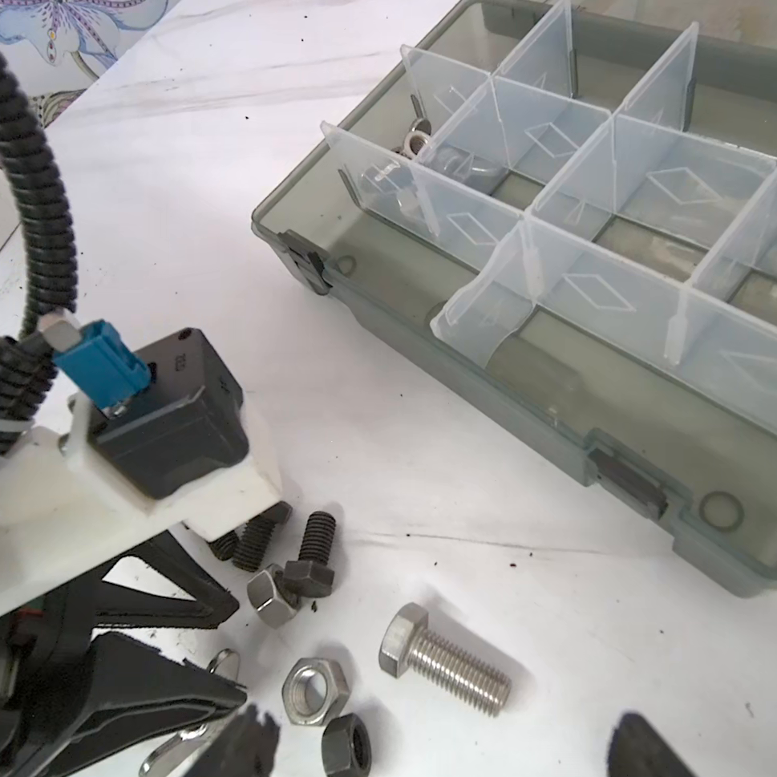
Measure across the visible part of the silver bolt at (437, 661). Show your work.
Real size ≈ 5.0 cm
Opposite edges: (387, 628), (502, 705)
Size in the image = √((502 - 387)² + (705 - 628)²) = 138 px
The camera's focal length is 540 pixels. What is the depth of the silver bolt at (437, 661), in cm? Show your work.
Depth = focal length × real size / size in the image = 540 × 5.0 / 138 = 19.6 cm
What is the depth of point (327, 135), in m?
0.30
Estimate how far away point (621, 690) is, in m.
0.20
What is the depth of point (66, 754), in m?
0.18
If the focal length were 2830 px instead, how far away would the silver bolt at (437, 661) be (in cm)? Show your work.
Depth = focal length × real size / size in the image = 2830 × 5.0 / 138 = 102.5 cm
